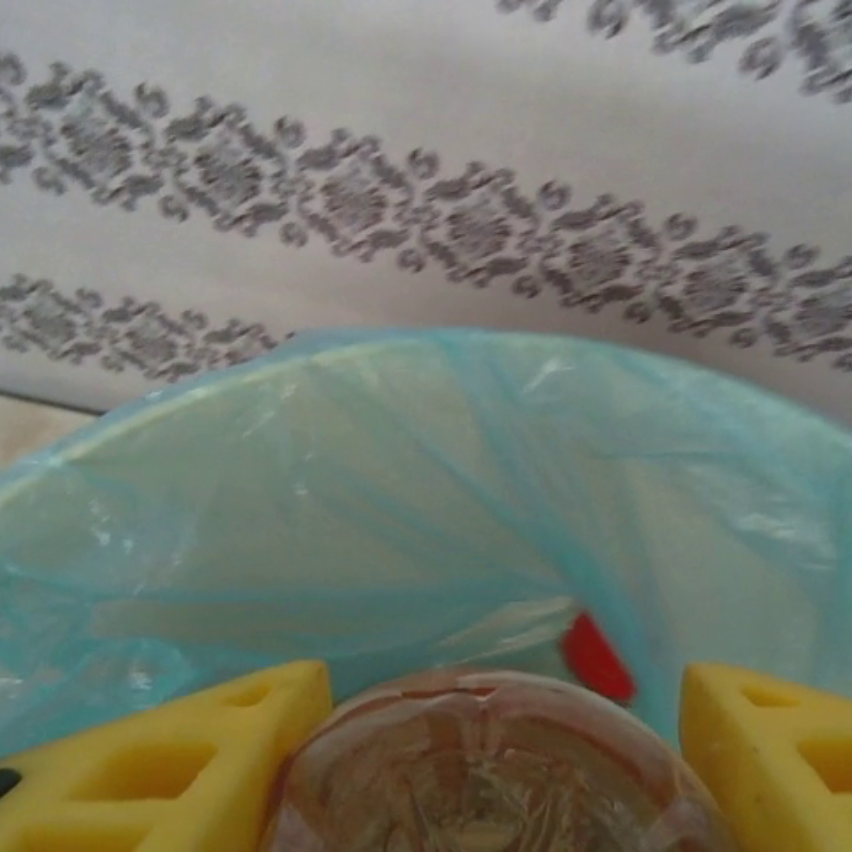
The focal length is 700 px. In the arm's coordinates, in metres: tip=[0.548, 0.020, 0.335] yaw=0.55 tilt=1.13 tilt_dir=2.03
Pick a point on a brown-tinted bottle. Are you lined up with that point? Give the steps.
Brown-tinted bottle: pixel (490, 781)
Going straight down, the gripper lands at: (505, 697)
Error right in the image ≈ -0.004 m
Error up in the image ≈ -0.013 m
Image right, in the arm's axes = (cos(yaw), sin(yaw)) = (cos(0.55), sin(0.55)) = (0.853, 0.523)
Image up, in the arm's axes = (-sin(yaw), cos(yaw)) = (-0.523, 0.853)
Move = error right × image right + error up × image up = -0.004 × (0.853, 0.523) + (-0.013) × (-0.523, 0.853) = (0.003, -0.013) m
Target = tip + move = (0.548, 0.020) + (0.003, -0.013) = (0.551, 0.007) m
Distance to move = √(0.003² + (-0.013)²) = 0.013 m
Lined up (within 0.02 m)? 0.013 < 0.02, so yes
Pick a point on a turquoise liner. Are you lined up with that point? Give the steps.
Turquoise liner: pixel (467, 497)
Going straight down, the gripper lands at: (505, 697)
Error right in the image ≈ 0.001 m
Error up in the image ≈ 0.067 m
Image right, in the arm's axes = (cos(yaw), sin(yaw)) = (cos(0.55), sin(0.55)) = (0.853, 0.523)
Image up, in the arm's axes = (-sin(yaw), cos(yaw)) = (-0.523, 0.853)
Move = error right × image right + error up × image up = 0.001 × (0.853, 0.523) + 0.067 × (-0.523, 0.853) = (-0.034, 0.058) m
Target = tip + move = (0.548, 0.020) + (-0.034, 0.058) = (0.514, 0.078) m
Distance to move = √((-0.034)² + 0.058²) = 0.067 m
Lined up (within 0.02 m)? 0.067 ≥ 0.02, so no
